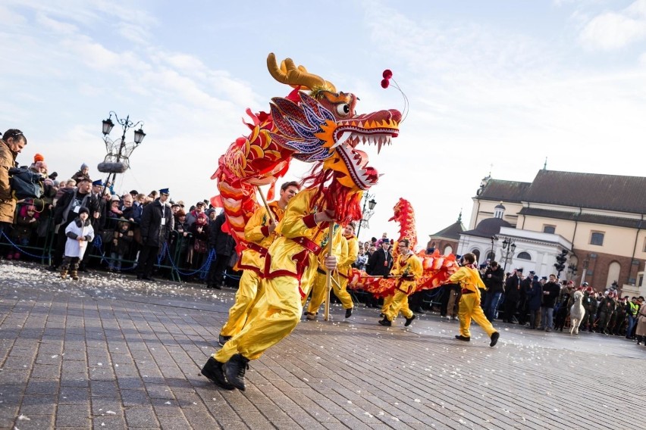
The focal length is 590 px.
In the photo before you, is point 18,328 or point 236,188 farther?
point 236,188

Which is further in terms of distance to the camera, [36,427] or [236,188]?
[236,188]

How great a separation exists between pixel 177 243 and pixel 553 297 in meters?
13.7

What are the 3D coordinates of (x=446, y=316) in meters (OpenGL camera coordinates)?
(4.04, -3.32, -19.19)

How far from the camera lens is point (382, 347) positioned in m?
8.95

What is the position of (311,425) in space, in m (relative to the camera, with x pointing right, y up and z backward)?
(-0.08, -1.51, -4.20)

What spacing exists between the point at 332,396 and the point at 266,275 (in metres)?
1.21

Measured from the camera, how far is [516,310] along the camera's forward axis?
2322cm

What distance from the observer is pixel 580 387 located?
27.2ft

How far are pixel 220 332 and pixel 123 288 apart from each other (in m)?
4.15

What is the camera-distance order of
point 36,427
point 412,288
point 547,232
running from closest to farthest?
point 36,427 → point 412,288 → point 547,232

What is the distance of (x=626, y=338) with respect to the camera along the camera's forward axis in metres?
26.4

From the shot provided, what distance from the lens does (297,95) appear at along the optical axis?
6.02 metres

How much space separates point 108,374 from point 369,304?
13228 millimetres

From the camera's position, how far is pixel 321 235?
218 inches

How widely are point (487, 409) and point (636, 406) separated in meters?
3.16

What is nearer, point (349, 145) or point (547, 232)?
point (349, 145)

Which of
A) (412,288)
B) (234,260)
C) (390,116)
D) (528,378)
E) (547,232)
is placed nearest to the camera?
(390,116)

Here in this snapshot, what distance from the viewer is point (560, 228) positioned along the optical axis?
238 ft

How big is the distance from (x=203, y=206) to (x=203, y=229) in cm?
73

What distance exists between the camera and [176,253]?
47.3ft

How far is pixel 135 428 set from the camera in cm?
356

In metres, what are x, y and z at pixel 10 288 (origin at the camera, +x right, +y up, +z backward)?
(-4.49, -1.06, -8.42)
